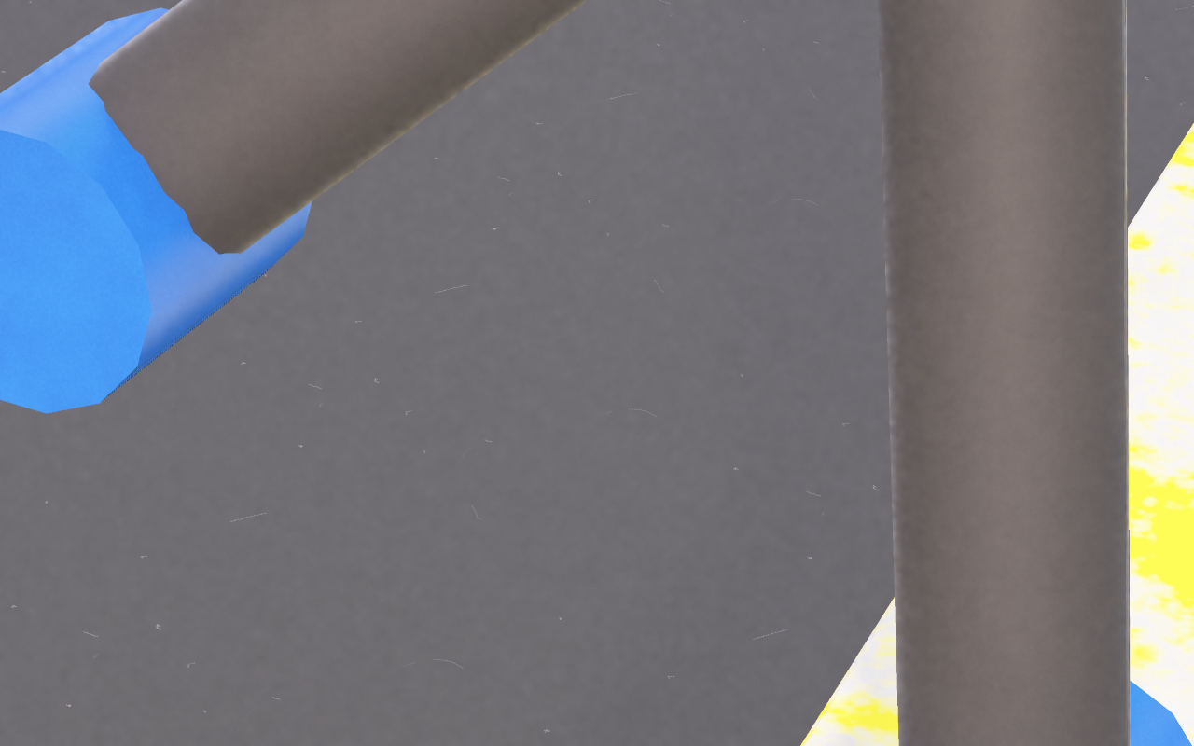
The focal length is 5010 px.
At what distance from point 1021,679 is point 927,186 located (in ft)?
0.414

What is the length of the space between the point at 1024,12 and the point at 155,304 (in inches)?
8.51

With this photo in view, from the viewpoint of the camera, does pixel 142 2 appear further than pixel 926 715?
Yes

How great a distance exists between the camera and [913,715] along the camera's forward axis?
47.38 inches

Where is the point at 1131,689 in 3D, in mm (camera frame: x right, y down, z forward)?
(133, 79, 1245)

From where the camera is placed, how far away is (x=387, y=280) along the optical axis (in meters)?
3.607

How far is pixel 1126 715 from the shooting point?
120.8 cm

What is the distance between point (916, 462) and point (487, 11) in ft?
0.481

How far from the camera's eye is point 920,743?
1205 millimetres

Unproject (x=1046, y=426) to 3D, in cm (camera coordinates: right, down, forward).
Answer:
(10.3, 1.2, 115.5)

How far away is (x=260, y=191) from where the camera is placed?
1176 millimetres

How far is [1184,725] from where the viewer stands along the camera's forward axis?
1.484 meters

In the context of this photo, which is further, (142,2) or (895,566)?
(142,2)

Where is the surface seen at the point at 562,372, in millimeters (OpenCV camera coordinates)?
(-24, 0, 3494)

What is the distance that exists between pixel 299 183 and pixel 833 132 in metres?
2.697

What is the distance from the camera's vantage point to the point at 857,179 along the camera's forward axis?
378.8 cm

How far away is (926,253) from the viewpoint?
1.144 metres

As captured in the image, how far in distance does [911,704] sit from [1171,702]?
30.8 cm

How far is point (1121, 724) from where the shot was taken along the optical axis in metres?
1.205

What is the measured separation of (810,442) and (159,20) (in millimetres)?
2248
